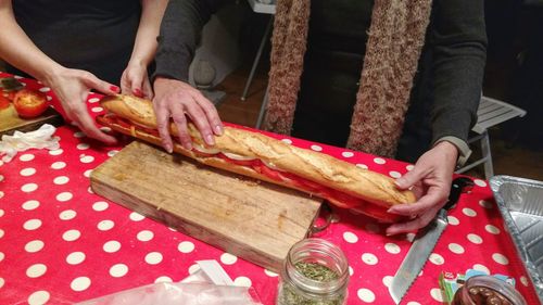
Does the tomato seen at column 29, row 103 stretch wider than 3 cm? Yes or no?
yes
who is bigger, the long baguette sandwich or the wooden cutting board seen at column 207, row 202? Tell me briefly.
The long baguette sandwich, I'd say.
Tell me the width of the long baguette sandwich in the real world. Use centimetres. Tell me briefly.
6.7 cm wide.
